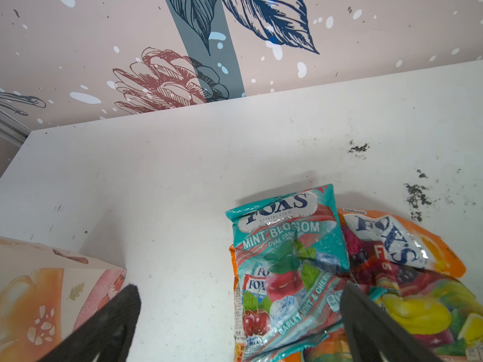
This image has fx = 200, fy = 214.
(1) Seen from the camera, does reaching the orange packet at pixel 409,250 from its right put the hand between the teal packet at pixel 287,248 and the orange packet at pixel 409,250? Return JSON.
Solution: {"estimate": "no"}
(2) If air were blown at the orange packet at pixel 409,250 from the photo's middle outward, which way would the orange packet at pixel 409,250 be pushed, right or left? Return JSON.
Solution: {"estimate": "right"}
